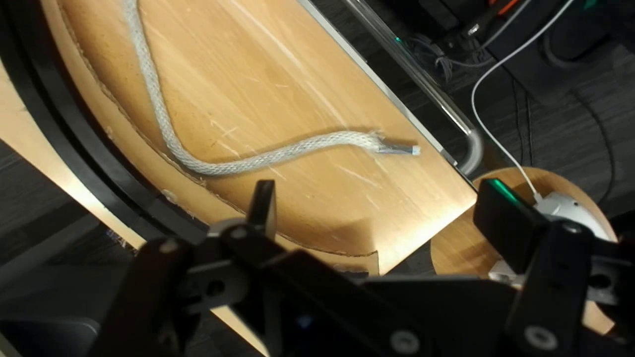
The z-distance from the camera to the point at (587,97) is 121.8 centimetres.
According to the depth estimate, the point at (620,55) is 117.1 centimetres from the camera.
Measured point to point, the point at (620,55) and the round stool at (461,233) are 101.9 centimetres apart.
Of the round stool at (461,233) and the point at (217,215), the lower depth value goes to the point at (217,215).
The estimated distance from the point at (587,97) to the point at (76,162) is 144.2 centimetres.
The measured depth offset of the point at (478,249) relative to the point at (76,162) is 18.7 centimetres.
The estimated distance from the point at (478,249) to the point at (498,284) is 60.8 centimetres.
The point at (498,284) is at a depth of 9.4 centimetres.
